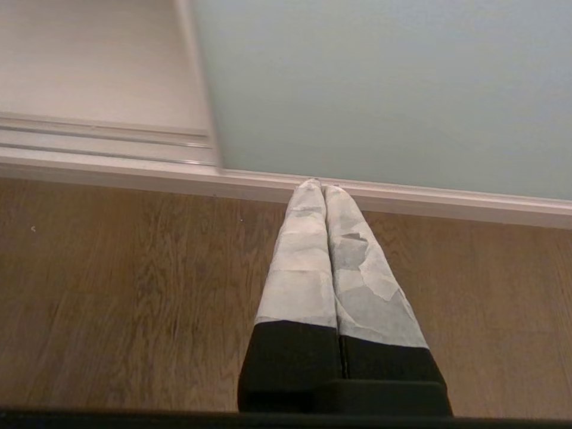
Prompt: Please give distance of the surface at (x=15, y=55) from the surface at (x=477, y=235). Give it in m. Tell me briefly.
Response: Straight-line distance, the surface at (x=15, y=55) to the surface at (x=477, y=235): 1.036 metres.

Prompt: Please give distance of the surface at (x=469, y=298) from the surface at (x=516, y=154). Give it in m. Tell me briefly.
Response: Straight-line distance, the surface at (x=469, y=298) to the surface at (x=516, y=154): 0.273 metres.

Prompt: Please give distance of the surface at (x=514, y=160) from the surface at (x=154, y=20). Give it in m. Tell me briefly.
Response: Straight-line distance, the surface at (x=514, y=160) to the surface at (x=154, y=20): 0.803 metres.

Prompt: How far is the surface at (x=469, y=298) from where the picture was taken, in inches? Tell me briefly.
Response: The surface at (x=469, y=298) has a depth from the camera of 28.0 inches.

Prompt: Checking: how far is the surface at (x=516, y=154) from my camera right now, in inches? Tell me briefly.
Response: The surface at (x=516, y=154) lies at roughly 24.3 inches from the camera.

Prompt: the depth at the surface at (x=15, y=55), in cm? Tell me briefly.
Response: The distance from the camera to the surface at (x=15, y=55) is 81.1 centimetres.

